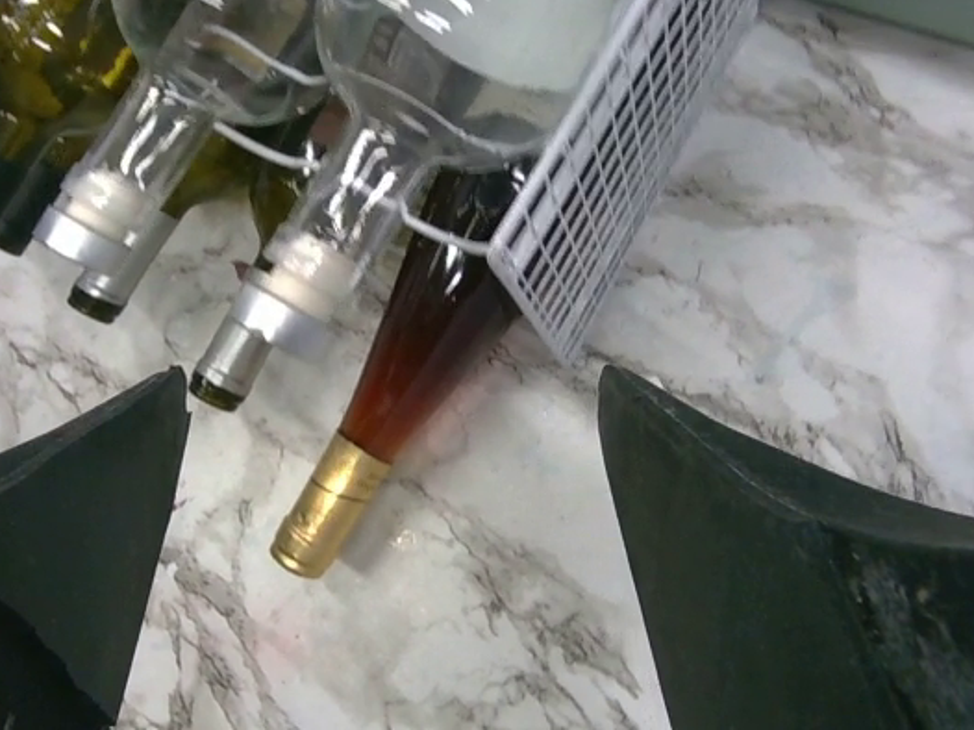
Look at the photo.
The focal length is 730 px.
Along the tool's pointing axis, how far past the tip is the wine bottle located at 49,45?
183mm.

Along the tool's pointing axis, how far past the tip is the gold cap located at 345,480?
60mm.

Along the tool's pointing axis, how far past the tip is the rack located at 558,243?
95mm.

